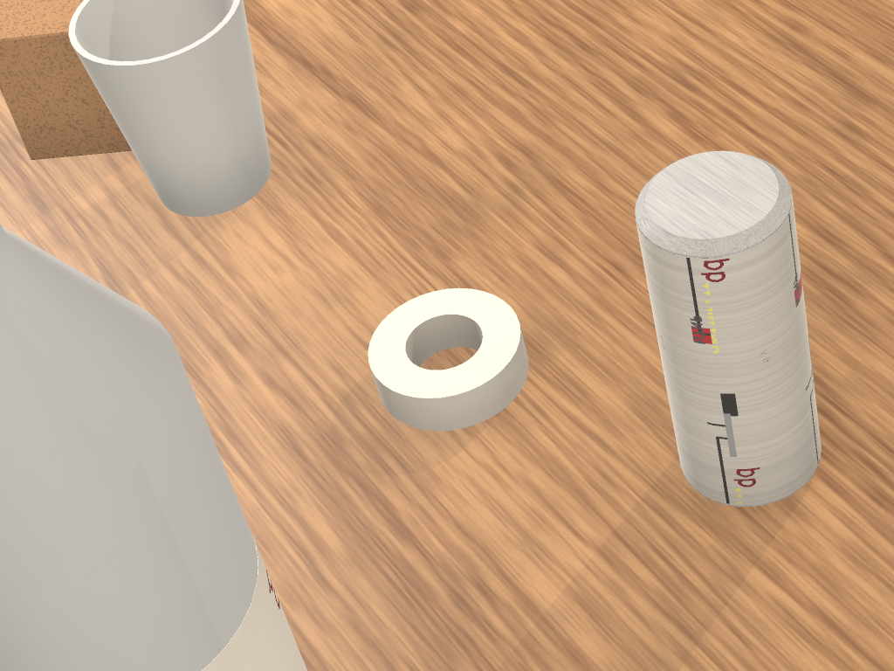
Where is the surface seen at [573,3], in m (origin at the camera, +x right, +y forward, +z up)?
(0.062, 1.031, 0.164)

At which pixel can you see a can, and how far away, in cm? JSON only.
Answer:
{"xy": [732, 325], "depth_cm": 70.9}

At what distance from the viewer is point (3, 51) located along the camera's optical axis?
0.98m

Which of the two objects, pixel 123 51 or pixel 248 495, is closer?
pixel 248 495

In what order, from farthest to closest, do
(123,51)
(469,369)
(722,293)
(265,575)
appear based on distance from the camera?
(123,51)
(469,369)
(722,293)
(265,575)

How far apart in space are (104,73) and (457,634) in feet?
1.00

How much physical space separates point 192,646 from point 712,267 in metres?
0.23

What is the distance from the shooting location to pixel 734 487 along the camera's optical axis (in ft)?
2.51

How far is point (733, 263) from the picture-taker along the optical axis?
690 mm

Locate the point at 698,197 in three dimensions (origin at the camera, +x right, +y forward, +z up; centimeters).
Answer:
(8.4, 70.4, 4.7)

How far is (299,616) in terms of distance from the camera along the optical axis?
0.78 meters

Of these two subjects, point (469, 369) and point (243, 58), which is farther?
point (243, 58)

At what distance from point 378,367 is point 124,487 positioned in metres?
0.33

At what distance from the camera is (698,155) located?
719 millimetres

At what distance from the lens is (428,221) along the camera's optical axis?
933mm

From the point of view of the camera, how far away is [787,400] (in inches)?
29.18

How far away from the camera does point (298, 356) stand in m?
0.89

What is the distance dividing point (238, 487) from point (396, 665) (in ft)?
0.39
